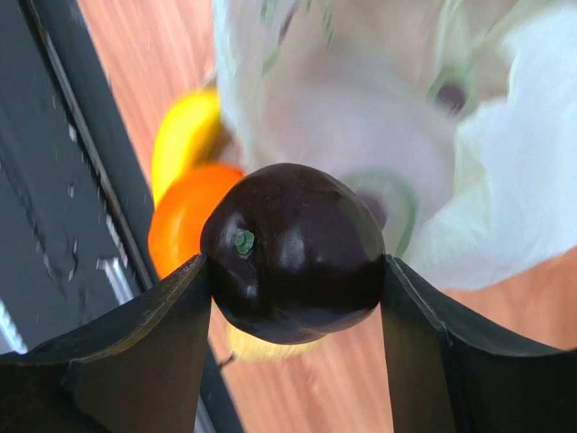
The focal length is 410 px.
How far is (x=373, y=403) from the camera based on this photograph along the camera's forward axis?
1.208 feet

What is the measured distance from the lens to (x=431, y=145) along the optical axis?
0.290m

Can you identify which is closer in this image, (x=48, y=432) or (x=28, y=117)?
(x=48, y=432)

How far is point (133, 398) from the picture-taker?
73 mm

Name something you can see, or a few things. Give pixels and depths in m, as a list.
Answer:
- dark plum (293, 248): 0.125 m

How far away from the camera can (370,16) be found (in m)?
0.284

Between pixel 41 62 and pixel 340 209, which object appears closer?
pixel 340 209

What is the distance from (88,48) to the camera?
0.301 m

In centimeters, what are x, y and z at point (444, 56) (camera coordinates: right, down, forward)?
(11.0, -11.3, 28.9)

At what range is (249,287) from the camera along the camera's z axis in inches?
5.08

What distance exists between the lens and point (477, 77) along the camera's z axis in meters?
0.290

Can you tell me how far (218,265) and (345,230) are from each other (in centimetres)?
4.3

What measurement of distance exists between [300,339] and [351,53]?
21.7 centimetres

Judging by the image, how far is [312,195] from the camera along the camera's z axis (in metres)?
0.132

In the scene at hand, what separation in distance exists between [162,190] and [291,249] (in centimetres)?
17.6

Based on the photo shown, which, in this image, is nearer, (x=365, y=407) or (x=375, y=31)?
(x=375, y=31)

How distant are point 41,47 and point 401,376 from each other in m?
0.328

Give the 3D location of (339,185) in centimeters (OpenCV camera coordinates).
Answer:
(1.7, -1.1, 14.1)
